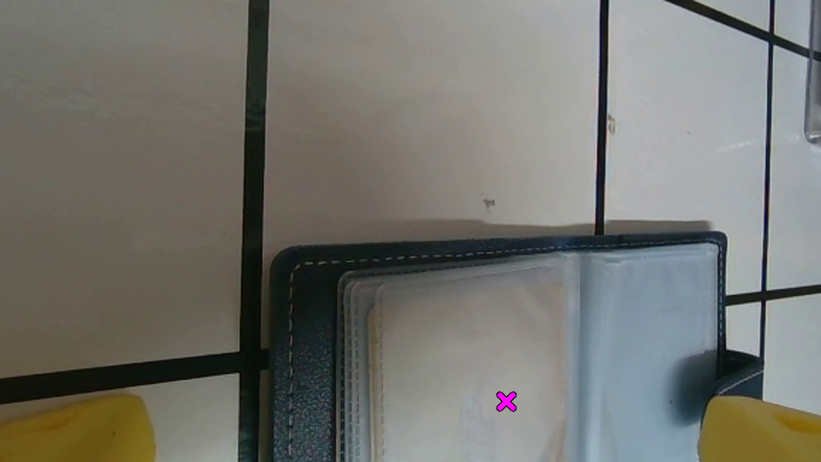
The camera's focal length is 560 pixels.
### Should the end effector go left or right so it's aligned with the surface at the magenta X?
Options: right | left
right

